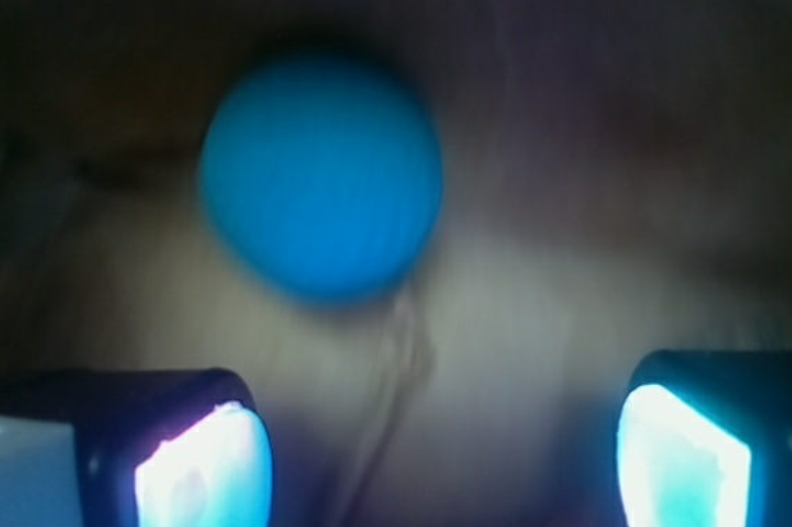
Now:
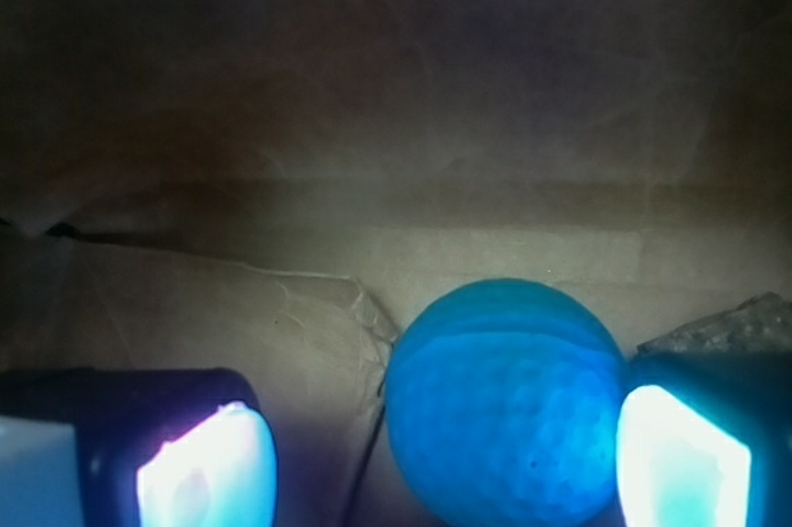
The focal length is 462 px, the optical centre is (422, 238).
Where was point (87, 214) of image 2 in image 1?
[108, 154]
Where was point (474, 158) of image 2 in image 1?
[529, 180]
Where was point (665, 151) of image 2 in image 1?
[709, 210]
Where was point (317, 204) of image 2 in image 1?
hidden
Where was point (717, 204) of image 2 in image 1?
[741, 268]
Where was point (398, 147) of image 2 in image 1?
[457, 154]
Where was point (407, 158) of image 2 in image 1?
[464, 166]
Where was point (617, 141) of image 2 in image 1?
[668, 192]
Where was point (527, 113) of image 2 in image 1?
[593, 149]
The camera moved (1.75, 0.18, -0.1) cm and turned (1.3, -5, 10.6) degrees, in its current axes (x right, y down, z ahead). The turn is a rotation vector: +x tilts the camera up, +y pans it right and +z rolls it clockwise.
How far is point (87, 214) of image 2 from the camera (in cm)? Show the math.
Match in image 1: (108, 154)
Lens distortion: too large to triangulate
Depth by eye ≈ 10.7 cm
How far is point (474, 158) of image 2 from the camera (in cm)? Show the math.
Match in image 1: (529, 180)
Lens distortion: small
Without the rotation = (529, 180) rotated by (-1.3, 5, -10.6) degrees = (560, 167)
Disparity in x = 560 − 474 = 86 px
Pixels from centre = 560 − 422 = 138 px
Depth = (focal length × move right − pixels from centre × move ahead) / disparity = (462 × 1.75 − 138 × (-0.1)) / 86 = (808.5 − (-13.8)) / 86 = 822.3 / 86 = 9.6 cm
